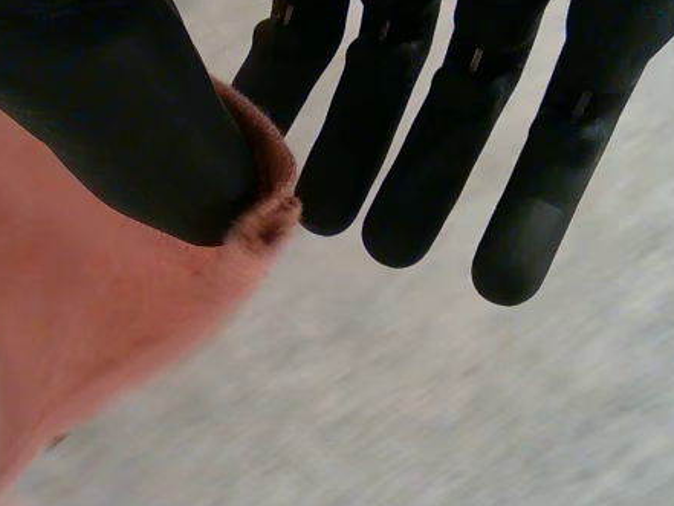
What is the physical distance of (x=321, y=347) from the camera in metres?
0.543

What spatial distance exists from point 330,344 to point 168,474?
183 millimetres

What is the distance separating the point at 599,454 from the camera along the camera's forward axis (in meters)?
0.572

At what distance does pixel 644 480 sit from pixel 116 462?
496 mm

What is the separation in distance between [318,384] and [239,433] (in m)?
0.083

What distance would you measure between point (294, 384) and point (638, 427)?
336 mm

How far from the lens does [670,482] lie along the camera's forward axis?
1.903 feet

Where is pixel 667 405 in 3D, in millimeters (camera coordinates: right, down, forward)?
(321, 149, 584)

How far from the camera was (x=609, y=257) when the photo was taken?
58.4cm

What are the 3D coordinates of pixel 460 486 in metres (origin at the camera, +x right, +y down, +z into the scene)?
(0.115, 0.218, 0.552)

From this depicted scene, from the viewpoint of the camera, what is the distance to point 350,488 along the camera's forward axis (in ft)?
1.767

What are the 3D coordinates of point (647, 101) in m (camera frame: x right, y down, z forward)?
(0.300, -0.146, 0.596)

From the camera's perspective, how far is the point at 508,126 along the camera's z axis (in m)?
0.582

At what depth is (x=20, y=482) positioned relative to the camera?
50.2 cm

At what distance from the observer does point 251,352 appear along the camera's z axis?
534 mm

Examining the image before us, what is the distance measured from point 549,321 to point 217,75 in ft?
1.257

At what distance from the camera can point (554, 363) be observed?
57.1cm
